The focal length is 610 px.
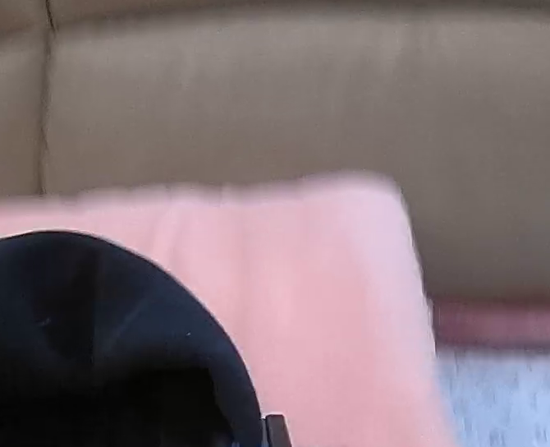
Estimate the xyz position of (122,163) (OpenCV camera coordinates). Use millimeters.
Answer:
(-166, -67, 652)

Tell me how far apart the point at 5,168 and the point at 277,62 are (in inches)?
13.28

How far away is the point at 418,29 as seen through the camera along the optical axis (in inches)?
23.14

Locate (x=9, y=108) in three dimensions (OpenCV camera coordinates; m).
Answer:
(-0.305, -0.139, 0.653)

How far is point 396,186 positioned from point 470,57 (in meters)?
0.151

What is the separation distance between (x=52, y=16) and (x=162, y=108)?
0.187 meters

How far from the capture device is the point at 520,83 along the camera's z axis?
0.561 m

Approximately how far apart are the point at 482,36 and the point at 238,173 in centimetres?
29.0

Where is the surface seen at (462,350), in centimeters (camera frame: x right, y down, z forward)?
(19.5, 12.8, 60.0)

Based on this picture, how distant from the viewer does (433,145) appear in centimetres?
58.5

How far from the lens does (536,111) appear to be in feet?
1.842

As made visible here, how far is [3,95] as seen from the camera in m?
0.649

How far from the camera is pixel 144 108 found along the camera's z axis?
633 mm

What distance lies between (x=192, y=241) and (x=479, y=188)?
11.26 inches

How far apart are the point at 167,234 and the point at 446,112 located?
0.962 ft

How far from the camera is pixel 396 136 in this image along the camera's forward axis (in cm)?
59.1

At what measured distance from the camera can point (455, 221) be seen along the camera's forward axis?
59.7 centimetres

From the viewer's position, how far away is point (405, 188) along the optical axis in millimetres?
599
